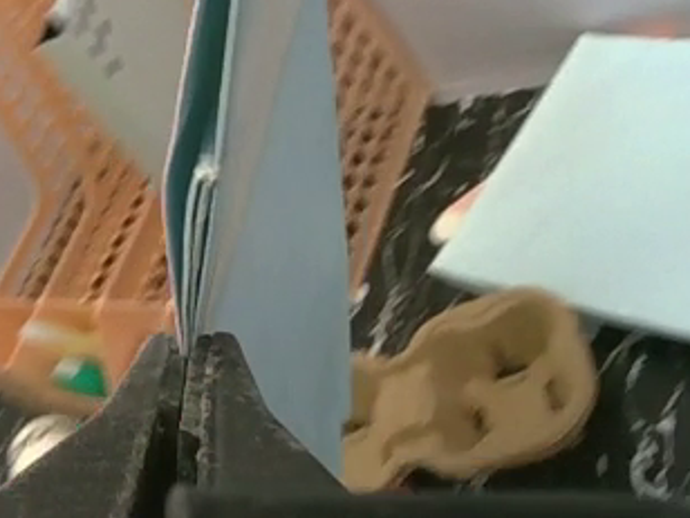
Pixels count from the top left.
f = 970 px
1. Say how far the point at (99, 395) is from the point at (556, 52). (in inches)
17.1 inches
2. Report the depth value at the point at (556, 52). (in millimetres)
730 millimetres
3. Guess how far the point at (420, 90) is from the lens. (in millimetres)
788 millimetres
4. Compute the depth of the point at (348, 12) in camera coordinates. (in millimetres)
717 millimetres
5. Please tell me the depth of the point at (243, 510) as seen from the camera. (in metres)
0.035 metres
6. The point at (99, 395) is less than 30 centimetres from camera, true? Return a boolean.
false
